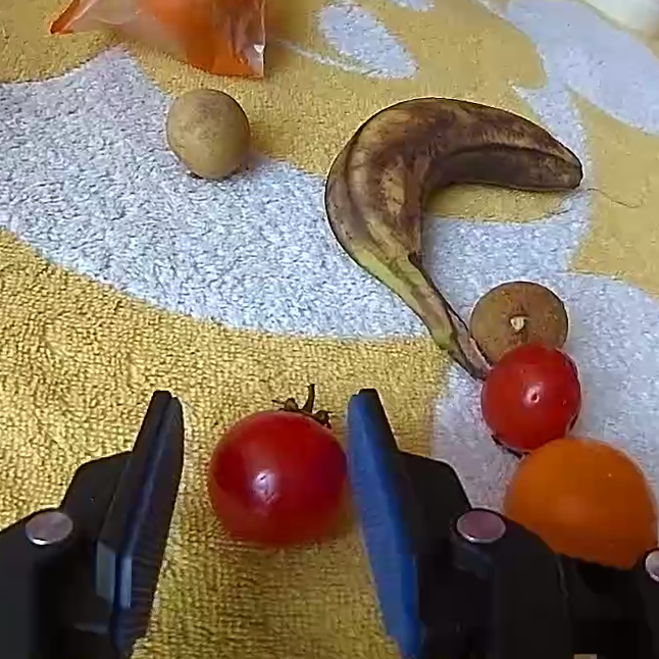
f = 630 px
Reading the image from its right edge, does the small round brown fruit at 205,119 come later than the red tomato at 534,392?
yes
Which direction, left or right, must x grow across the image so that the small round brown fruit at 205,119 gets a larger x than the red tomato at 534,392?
left
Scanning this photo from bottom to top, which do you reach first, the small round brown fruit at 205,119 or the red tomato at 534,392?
the red tomato
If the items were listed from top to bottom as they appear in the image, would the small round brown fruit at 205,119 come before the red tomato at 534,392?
yes
